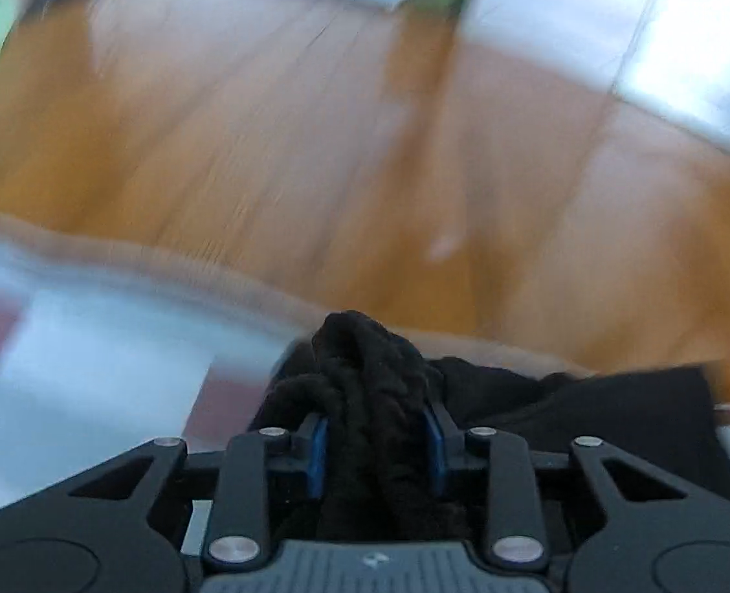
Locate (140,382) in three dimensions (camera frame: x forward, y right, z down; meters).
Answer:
(0.267, -0.137, 0.050)

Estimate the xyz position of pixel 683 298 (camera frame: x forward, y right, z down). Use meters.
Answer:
(0.498, 0.389, -0.004)

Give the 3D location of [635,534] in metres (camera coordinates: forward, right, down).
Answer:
(0.060, 0.043, 0.037)

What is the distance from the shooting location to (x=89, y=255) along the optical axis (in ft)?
1.122

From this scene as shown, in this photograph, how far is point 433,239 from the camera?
0.452 m

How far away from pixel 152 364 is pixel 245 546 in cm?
24.5

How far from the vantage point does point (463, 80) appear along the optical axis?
2.730ft

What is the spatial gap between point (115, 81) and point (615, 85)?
4.091 feet

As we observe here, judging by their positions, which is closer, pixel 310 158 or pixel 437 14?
pixel 310 158

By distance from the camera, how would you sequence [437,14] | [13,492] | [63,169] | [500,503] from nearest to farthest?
[500,503], [13,492], [63,169], [437,14]

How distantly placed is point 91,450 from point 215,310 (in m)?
0.132

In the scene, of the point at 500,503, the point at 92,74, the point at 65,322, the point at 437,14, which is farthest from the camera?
the point at 437,14

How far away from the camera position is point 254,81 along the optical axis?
2.094 feet

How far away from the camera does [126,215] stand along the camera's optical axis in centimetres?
38.6

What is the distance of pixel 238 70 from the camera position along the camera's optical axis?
0.658 meters

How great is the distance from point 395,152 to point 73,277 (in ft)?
1.266

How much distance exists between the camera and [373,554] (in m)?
0.062

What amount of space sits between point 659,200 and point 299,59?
64.8 centimetres

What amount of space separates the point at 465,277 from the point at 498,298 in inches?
1.37

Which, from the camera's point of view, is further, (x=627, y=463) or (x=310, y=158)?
(x=310, y=158)

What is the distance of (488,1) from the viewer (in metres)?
1.081

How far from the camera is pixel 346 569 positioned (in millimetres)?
59

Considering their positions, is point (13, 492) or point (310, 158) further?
point (310, 158)
